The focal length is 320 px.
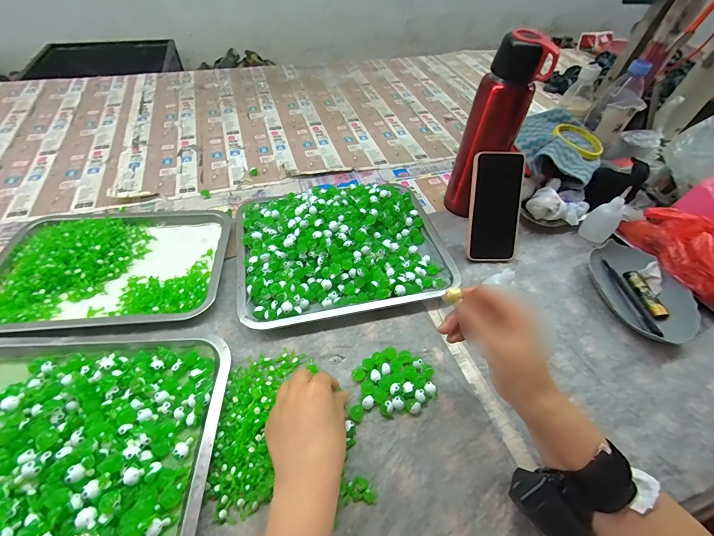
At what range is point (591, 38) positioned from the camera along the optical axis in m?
1.189

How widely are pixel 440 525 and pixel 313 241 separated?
0.346 metres

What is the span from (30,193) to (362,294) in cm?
61.5

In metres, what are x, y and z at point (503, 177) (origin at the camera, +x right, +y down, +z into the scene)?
(0.218, -0.136, 0.482)

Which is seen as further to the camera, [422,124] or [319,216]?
[422,124]

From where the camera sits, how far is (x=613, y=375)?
1.297 ft

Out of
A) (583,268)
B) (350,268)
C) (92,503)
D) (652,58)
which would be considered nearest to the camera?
(92,503)

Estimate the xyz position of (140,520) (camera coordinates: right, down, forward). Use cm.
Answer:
(-18.4, 21.5, 27.5)

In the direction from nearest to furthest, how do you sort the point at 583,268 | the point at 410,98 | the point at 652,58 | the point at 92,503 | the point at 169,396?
1. the point at 92,503
2. the point at 169,396
3. the point at 583,268
4. the point at 652,58
5. the point at 410,98

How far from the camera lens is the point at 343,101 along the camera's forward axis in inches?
33.32

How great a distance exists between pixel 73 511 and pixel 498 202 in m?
0.598

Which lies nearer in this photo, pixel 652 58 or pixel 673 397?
pixel 673 397

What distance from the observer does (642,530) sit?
274 mm

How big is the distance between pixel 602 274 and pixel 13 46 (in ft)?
8.218

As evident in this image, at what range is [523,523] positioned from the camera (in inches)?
11.69

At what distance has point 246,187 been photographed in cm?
60.7

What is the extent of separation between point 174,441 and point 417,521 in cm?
24.9

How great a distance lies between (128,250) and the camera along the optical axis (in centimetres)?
48.6

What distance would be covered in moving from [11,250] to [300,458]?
0.537m

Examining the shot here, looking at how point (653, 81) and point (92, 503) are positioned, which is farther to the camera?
point (653, 81)

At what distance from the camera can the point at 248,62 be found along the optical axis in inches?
64.29

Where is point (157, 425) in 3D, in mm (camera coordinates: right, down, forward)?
(-201, 159, 325)

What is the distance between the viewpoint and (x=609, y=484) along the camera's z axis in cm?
25.7
